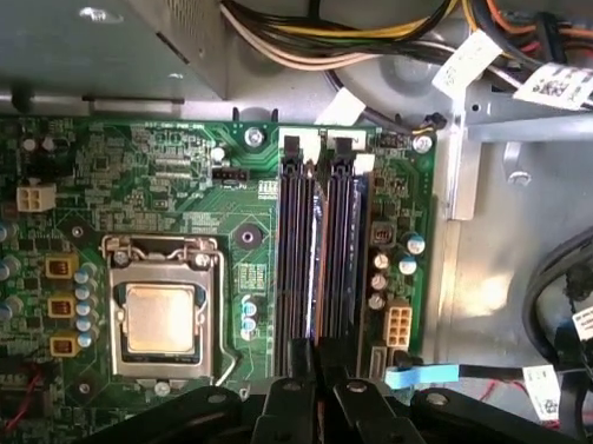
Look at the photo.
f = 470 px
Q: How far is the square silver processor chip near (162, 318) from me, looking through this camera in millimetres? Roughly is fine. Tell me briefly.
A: Approximately 205 millimetres.
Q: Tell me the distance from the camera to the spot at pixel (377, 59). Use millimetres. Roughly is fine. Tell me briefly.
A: Somewhere near 206 millimetres.
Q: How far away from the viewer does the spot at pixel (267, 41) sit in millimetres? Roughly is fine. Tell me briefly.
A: Around 184 millimetres.
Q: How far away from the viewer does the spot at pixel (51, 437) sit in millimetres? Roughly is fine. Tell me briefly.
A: Roughly 217 millimetres from the viewpoint.
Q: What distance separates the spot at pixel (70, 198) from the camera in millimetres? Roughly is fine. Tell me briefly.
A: 198 millimetres, roughly.
